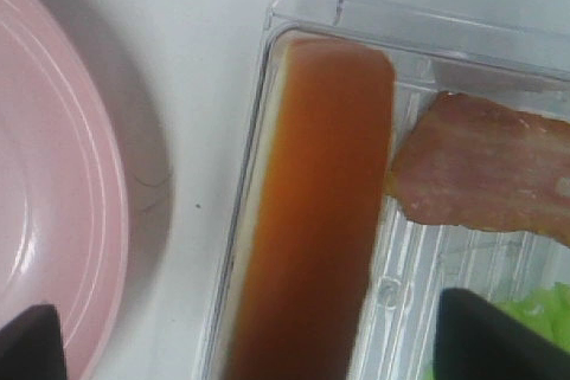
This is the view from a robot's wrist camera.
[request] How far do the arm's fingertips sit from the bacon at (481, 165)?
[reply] Approximately 13.5cm.
